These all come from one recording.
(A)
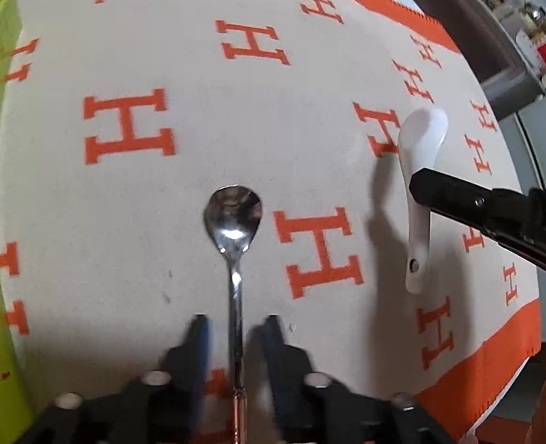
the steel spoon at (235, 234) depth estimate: 13.9 centimeters
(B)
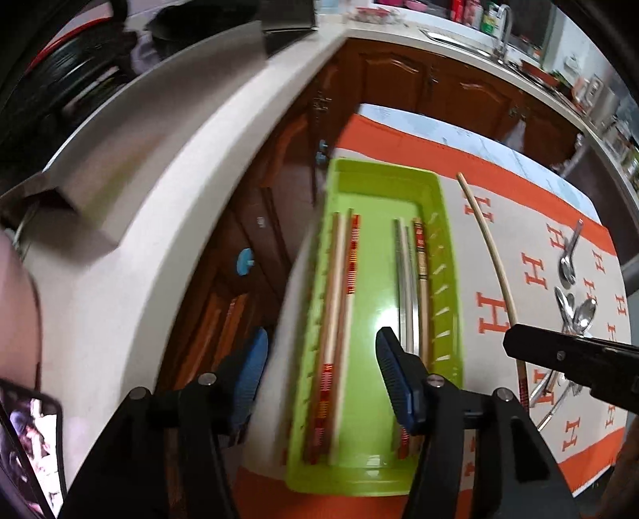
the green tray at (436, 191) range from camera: 23.5 centimeters
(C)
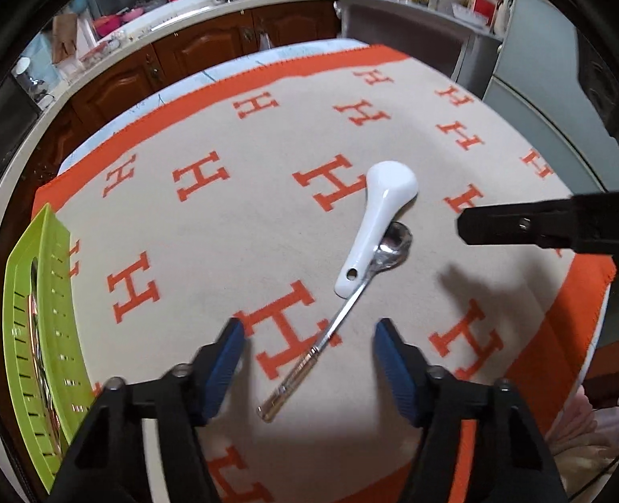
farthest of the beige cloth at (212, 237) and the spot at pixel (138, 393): The beige cloth at (212, 237)
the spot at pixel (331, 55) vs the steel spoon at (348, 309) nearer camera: The steel spoon at (348, 309)
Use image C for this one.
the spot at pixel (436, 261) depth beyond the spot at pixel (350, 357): 2.4 centimeters
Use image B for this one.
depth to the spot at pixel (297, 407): 14.1 centimeters
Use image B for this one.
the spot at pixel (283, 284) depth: 54.8 centimeters
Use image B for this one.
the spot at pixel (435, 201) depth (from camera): 23.6 centimeters
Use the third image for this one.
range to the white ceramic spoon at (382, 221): 15.0 centimeters
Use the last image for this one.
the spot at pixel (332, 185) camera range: 18.0 centimeters
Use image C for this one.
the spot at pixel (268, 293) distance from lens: 14.6 centimeters
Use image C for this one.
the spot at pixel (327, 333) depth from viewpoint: 13.3 centimeters
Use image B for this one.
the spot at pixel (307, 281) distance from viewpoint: 23.2 centimeters
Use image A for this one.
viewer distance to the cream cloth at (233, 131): 15.6 centimeters
